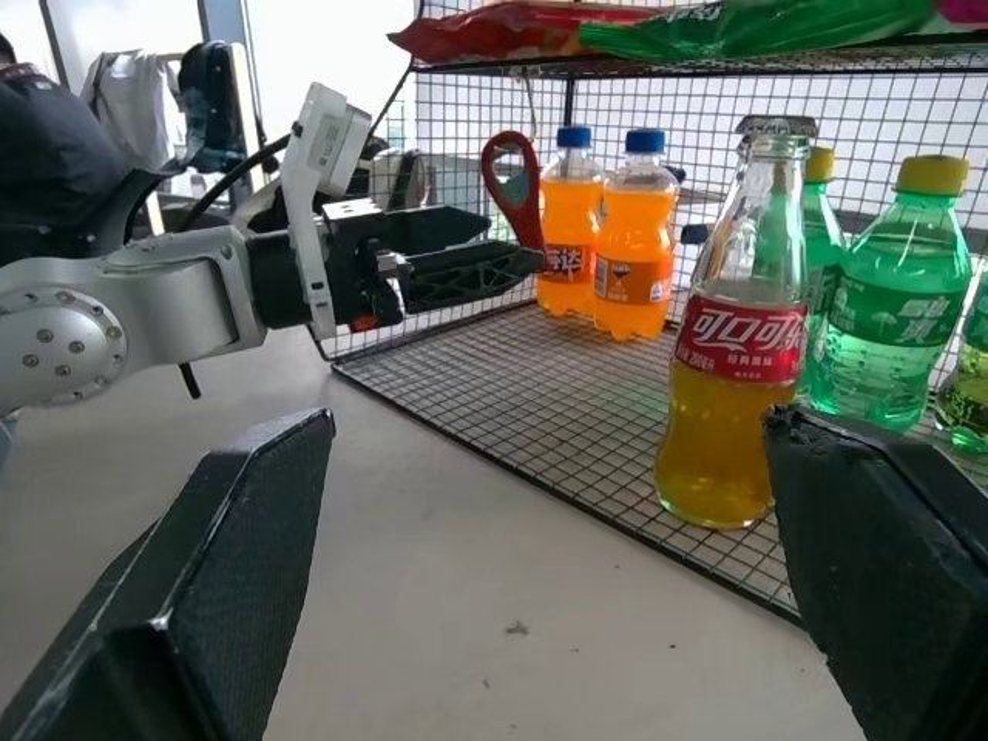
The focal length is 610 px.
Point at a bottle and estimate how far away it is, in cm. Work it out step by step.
Location: (633, 274)
Endpoints: (628, 339), (644, 130)
Size in pixels = √((644 − 628)² + (339 − 130)²) = 210 px
Physical size ≈ 15.7 cm
Depth = focal length × physical size ÷ size in pixels = 610 × 15.7 ÷ 210 = 45.6 cm
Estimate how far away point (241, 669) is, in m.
0.066
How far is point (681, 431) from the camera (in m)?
0.284
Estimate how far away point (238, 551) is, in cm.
6.7
